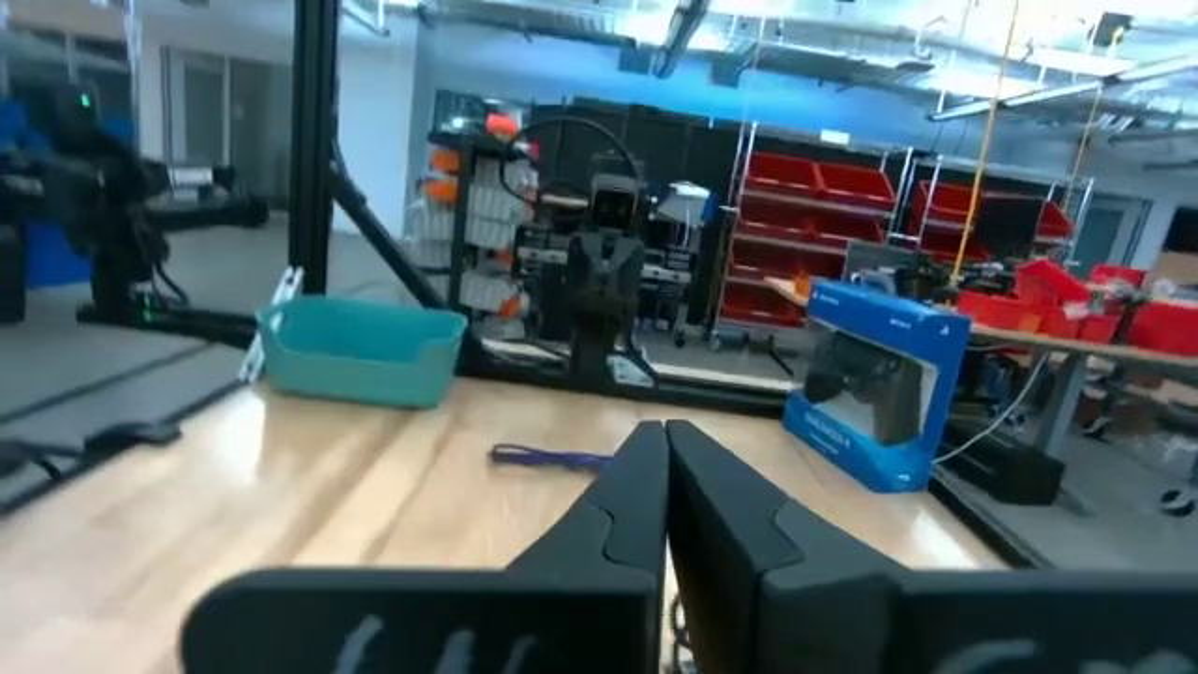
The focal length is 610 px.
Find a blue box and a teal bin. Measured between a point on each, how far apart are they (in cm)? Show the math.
Blue box: pixel (867, 410), depth ~ 60.5 cm
Teal bin: pixel (380, 367), depth ~ 59.4 cm
Difference across the image ~ 48.5 cm
Depth difference = 60.5 - 59.4 = 1.1 cm
Straight-line distance = sqrt(difference across the image**2 + depth difference**2) = sqrt(48.5**2 + 1.1**2) = 48.5 cm
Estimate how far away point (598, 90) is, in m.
4.851
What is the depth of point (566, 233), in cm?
60.8
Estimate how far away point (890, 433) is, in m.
0.581
